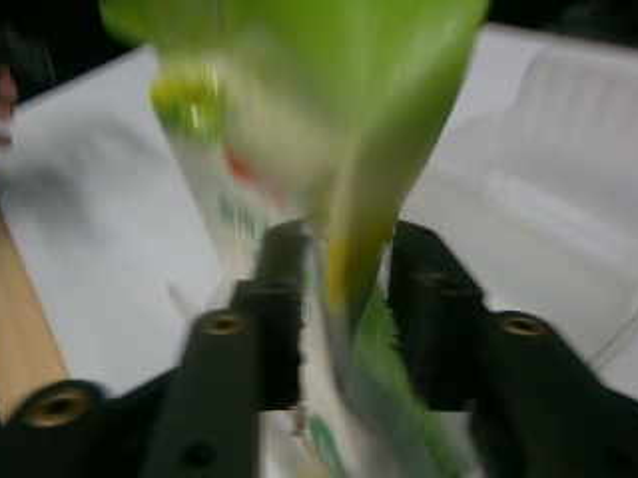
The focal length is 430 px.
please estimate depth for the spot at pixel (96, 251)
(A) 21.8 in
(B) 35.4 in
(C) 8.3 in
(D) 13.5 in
(D)
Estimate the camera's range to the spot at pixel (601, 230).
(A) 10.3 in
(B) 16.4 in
(A)
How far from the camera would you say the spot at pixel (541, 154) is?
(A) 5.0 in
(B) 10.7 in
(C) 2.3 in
(B)
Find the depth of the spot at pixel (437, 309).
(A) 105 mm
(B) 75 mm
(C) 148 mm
(B)
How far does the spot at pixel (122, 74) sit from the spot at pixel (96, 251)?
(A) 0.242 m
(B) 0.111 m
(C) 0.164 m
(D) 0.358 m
(D)
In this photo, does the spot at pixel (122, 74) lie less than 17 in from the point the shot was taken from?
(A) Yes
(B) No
(B)
